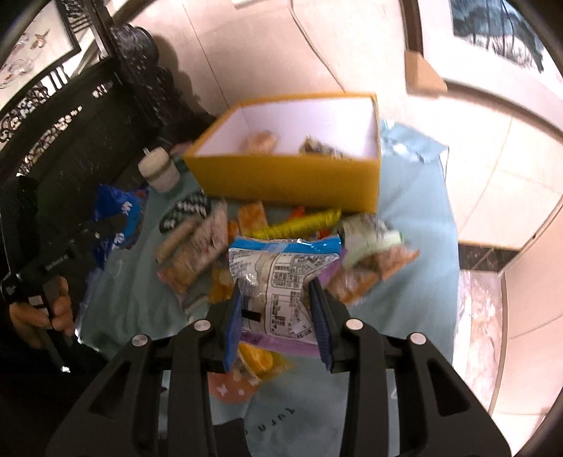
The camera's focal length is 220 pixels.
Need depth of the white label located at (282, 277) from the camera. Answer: 10.7 cm
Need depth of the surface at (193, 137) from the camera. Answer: 55.9 cm
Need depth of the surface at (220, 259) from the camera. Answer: 30.3 cm
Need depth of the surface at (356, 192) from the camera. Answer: 27.5 cm
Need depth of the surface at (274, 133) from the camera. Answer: 49.2 cm
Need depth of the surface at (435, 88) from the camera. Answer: 27.2 cm
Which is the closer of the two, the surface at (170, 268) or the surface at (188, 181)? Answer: The surface at (170, 268)
